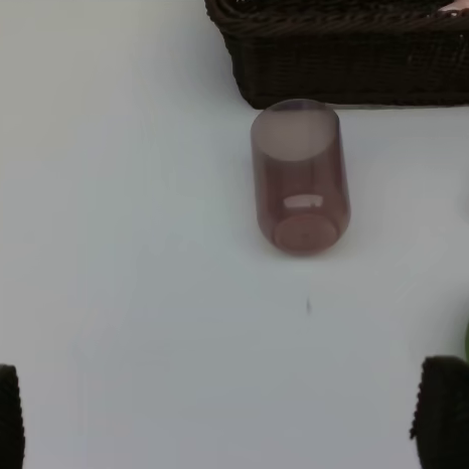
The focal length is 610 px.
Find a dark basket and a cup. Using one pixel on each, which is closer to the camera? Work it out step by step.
Dark basket: pixel (347, 66), depth ≈ 46.3 cm
Cup: pixel (300, 177), depth ≈ 39.6 cm
Compare the depths: 39.6 < 46.3
Answer: cup
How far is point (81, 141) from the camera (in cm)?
49.9
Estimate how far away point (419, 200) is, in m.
0.453
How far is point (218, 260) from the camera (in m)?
0.424
